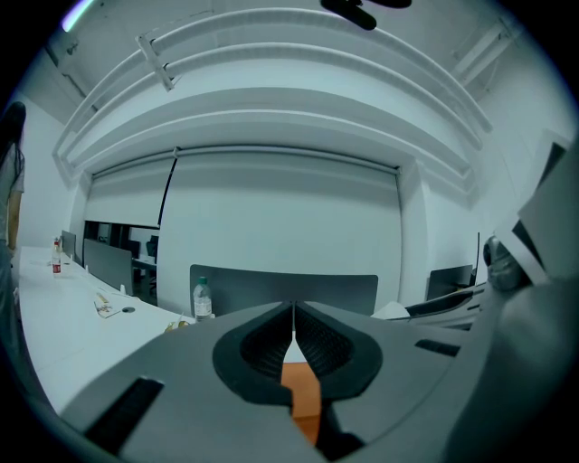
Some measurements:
<question>How much distance separates the camera from the surface at (280,124)? Measure in inches.</question>
<answer>Estimated at 26.8 inches.</answer>
<question>For this image, determine the depth of the surface at (288,125). Measure in inches.</question>
<answer>Its depth is about 27.0 inches.</answer>
<question>How far would I have to move to get from the surface at (167,239) to the surface at (230,254) in a straight line? Measure in inches.</question>
<answer>Roughly 19.5 inches.</answer>
<question>Please report the distance between the lens and the surface at (195,312). Measure in inches.</question>
<answer>Estimated at 15.7 inches.</answer>
<question>Would you say the surface at (278,297) is behind the surface at (167,239), depth-wise, from the camera's view? Return a boolean.</question>
<answer>False</answer>
<question>Could you estimate how far the surface at (230,254) is from the camera? Measure in inches.</question>
<answer>29.9 inches or so.</answer>
<question>At what distance from the camera does the surface at (202,124) appear? Measure in inches.</question>
<answer>The depth is 25.2 inches.</answer>
<question>Based on this photo, what's the distance between the surface at (202,124) and the surface at (278,297)? Measure in inches.</question>
<answer>About 42.7 inches apart.</answer>
